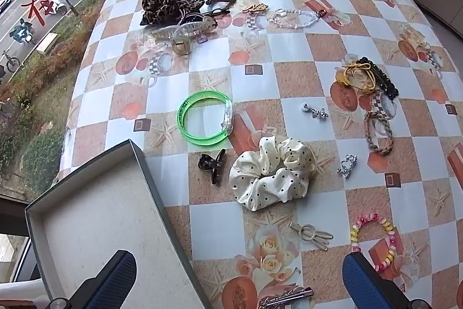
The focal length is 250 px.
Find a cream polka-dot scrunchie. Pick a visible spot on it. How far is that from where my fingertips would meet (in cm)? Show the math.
Where the fingertips would meet: pixel (237, 245), depth ≈ 13.1 cm
Cream polka-dot scrunchie: pixel (258, 187), depth ≈ 26.7 cm
Forward = object depth - fingertip depth = 26.7 - 13.1 = 13.6 cm
Right of the fingertips ≈ 2.3 cm
Down from the fingertips ≈ -2.9 cm
Total distance = sqrt(forward^2 + right^2 + down^2) = sqrt(13.6^2 + 2.3^2 + (-2.9)^2) = 14.1 cm
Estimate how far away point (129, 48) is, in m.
0.360
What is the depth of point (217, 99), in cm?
32.5
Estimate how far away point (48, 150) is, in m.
1.151
